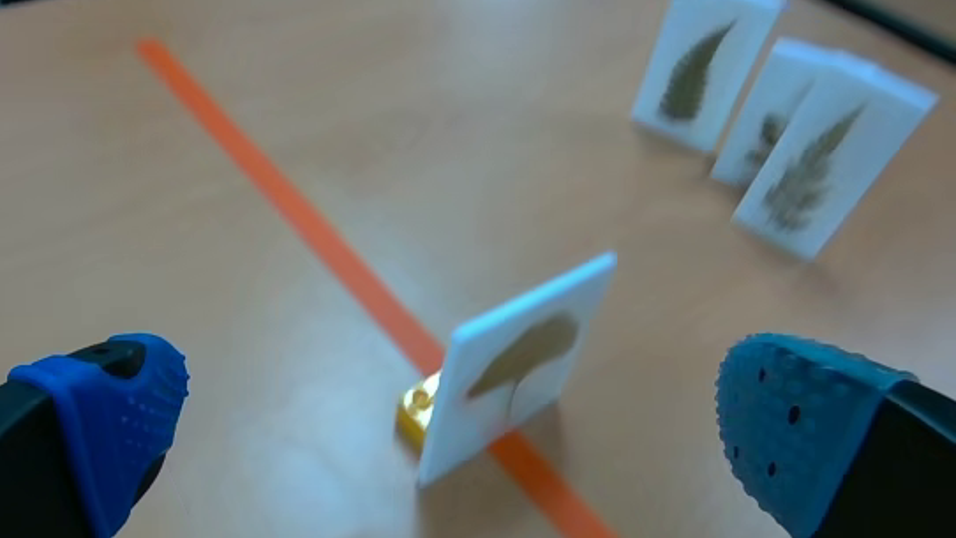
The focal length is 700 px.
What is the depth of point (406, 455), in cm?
32.4
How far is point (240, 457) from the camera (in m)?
0.317
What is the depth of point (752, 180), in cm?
46.3
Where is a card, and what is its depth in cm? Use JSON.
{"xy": [718, 20], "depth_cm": 43.8}
